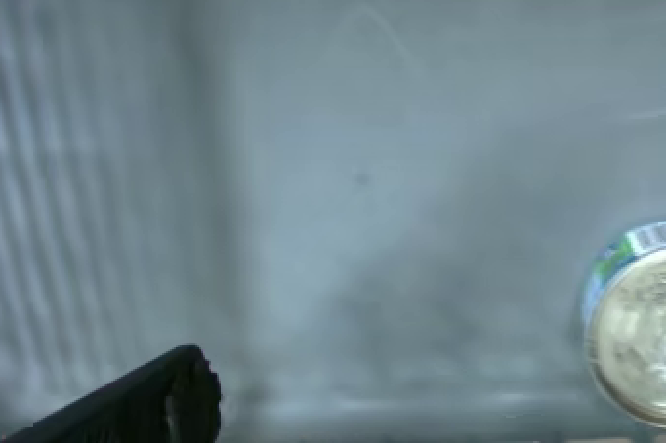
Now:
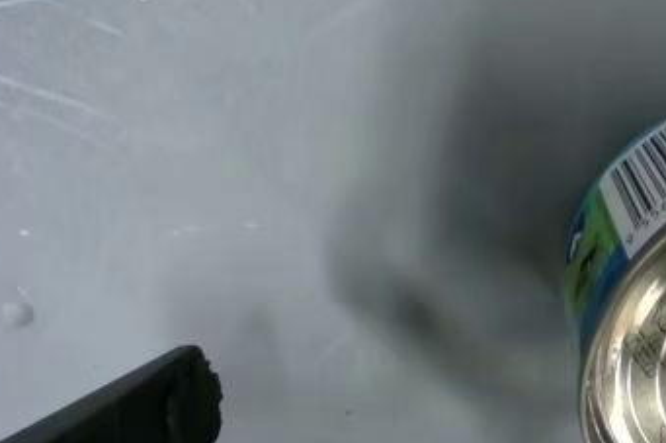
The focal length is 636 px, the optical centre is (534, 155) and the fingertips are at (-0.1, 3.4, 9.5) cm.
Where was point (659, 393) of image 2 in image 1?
[622, 320]
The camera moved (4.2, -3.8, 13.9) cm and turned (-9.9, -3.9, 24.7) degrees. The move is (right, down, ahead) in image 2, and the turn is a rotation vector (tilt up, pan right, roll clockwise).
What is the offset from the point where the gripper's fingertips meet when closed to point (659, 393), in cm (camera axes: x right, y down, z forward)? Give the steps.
In image 1: (622, 320)
Lens distortion: small
Corrected for the turn = (622, 320) rotated by (9.9, 3.9, -24.7) degrees = (700, 151)
Shift in y = 151 − 393 = -242 px
Pixels from centre = 151 − 155 = -4 px
Depth = (focal length × move down − pixels from centre × move ahead) ÷ shift = (636 × (-3.8) − (-4) × 13.9) ÷ (-242) = (-2416.8 − (-55.6)) ÷ (-242) = -2361.2 ÷ (-242) = 9.8 cm
Right of the camera = (x − centre x) × depth ÷ focal length = (659 − 534) × 9.8 ÷ 636 = 1.9 cm
Down from the camera = (y − centre y) × depth ÷ focal length = (393 − 155) × 9.8 ÷ 636 = 3.7 cm
From the fingertips = (right, down, depth) − fingertips = (1.9, 3.7, 9.8) − (-0.1, 3.4, 9.5) = (2.0, 0.3, 0.3) cm
Would the fingertips close on that exact spot? maybe
